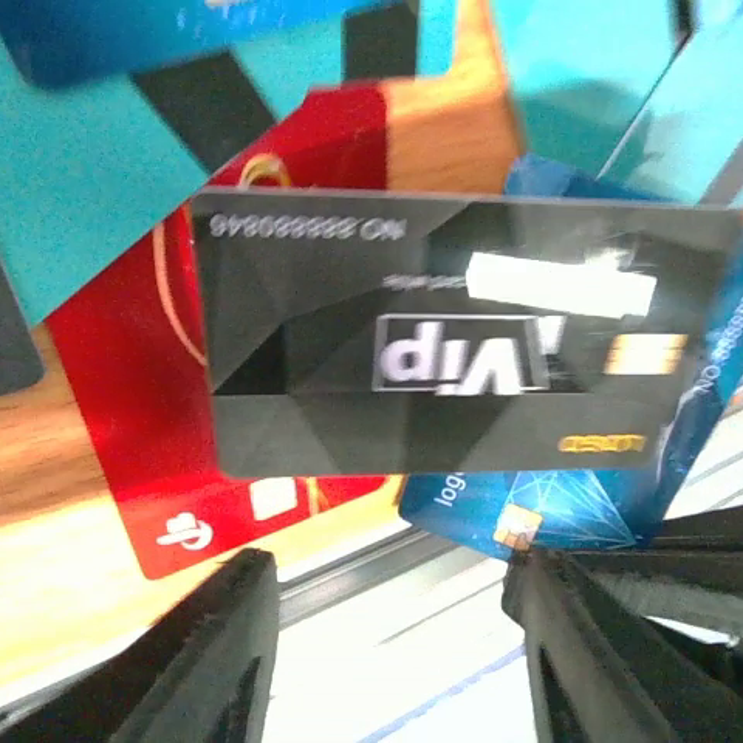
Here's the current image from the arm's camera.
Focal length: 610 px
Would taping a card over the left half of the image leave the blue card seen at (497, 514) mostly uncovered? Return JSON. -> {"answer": "yes"}
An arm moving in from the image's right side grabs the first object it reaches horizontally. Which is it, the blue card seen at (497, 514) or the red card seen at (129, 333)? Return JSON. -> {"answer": "the blue card"}
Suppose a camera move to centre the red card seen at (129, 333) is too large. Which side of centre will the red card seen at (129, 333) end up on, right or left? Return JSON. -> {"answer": "right"}
